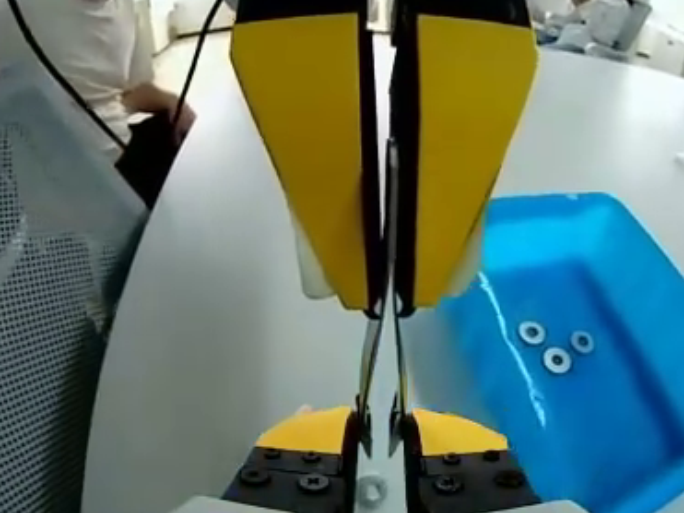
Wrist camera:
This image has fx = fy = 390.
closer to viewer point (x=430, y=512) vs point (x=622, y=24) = point (x=430, y=512)
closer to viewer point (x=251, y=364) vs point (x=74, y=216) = point (x=251, y=364)
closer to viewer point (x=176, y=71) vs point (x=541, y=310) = point (x=541, y=310)
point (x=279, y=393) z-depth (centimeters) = 17.8
